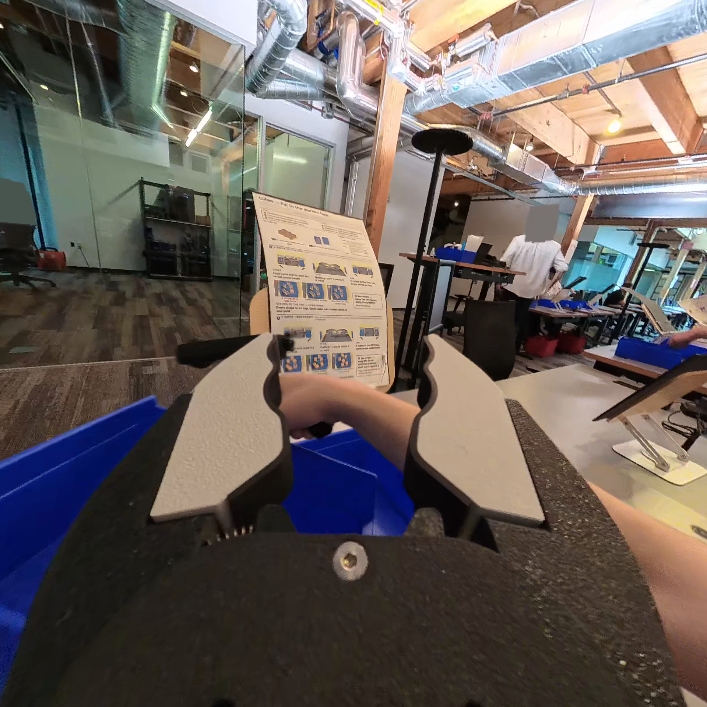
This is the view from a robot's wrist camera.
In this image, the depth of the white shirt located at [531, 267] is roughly 3.195 meters.
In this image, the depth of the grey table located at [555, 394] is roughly 1.310 meters.
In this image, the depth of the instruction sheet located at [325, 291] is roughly 0.623 meters.
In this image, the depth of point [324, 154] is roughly 4.082 meters.
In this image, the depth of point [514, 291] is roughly 3.428 meters.
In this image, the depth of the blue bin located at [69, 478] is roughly 0.273 meters.
